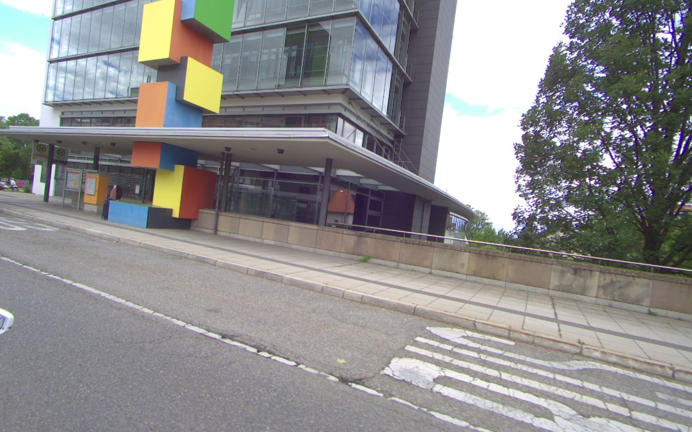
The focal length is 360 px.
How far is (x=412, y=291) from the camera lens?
7.43 meters

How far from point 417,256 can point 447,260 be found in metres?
0.87

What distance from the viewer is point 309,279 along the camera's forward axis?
7360 millimetres

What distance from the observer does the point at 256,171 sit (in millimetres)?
20897

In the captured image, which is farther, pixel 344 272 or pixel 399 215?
pixel 399 215

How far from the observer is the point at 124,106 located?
2399 centimetres

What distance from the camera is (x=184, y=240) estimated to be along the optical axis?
1095 centimetres

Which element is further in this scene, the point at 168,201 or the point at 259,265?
the point at 168,201

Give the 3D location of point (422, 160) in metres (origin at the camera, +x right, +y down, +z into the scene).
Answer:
(4.60, -3.87, 21.98)

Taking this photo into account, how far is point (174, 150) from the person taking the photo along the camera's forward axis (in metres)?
14.1

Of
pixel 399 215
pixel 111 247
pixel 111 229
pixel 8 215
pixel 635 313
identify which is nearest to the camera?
pixel 635 313

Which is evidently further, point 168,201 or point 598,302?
point 168,201

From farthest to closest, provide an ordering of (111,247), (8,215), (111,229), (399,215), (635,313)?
(399,215)
(8,215)
(111,229)
(111,247)
(635,313)

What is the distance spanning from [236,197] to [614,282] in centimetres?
1667

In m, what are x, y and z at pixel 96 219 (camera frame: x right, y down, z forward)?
(-10.15, -0.26, 14.37)

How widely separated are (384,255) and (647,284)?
6399 millimetres

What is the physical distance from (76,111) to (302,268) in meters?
28.2

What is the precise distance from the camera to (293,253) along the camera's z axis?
11.2 meters

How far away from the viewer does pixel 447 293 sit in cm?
755

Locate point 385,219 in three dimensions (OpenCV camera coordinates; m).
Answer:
(2.42, -0.37, 22.76)

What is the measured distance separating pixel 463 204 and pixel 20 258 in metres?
24.4

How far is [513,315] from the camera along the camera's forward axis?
20.7ft

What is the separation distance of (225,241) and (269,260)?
12.0ft
